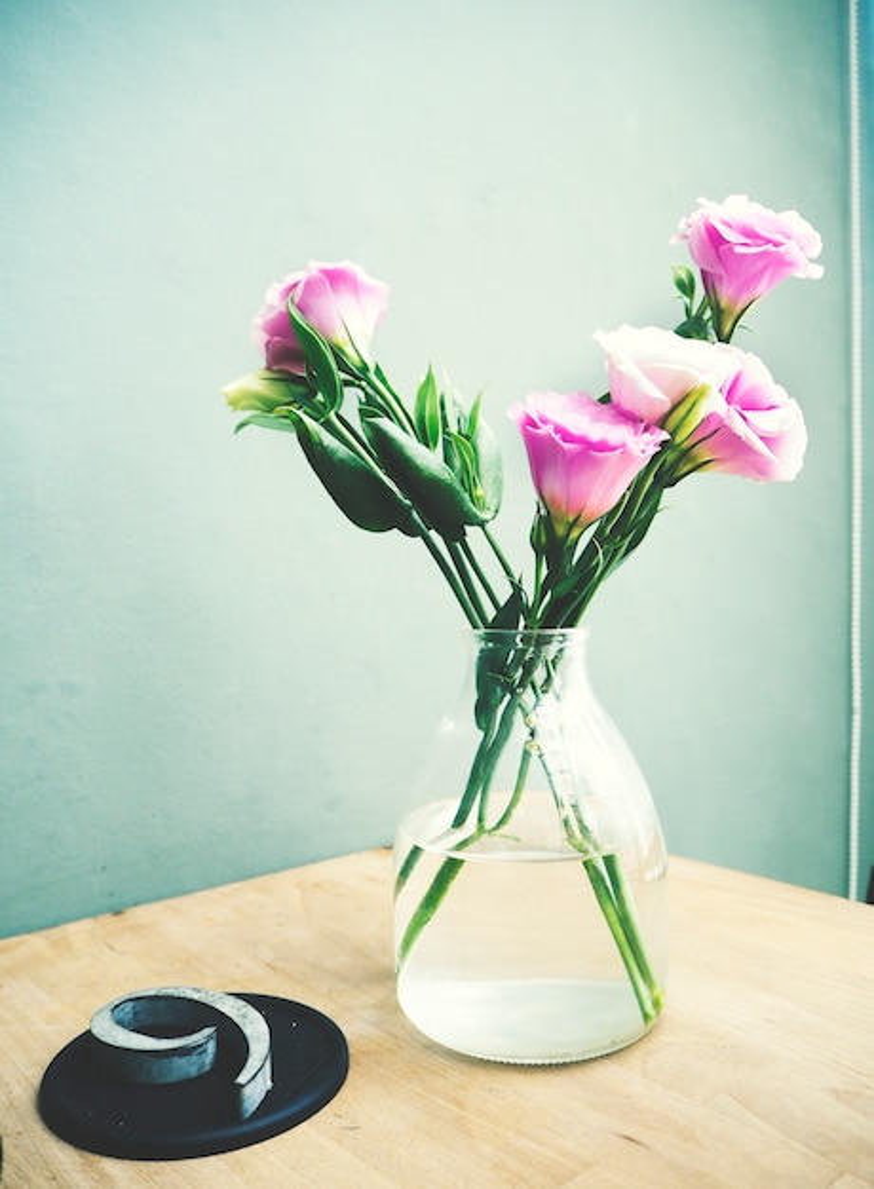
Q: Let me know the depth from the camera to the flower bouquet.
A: 66.6 cm
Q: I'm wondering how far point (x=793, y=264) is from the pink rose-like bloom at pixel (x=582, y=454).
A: 13.8 cm
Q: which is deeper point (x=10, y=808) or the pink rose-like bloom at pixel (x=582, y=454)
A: point (x=10, y=808)
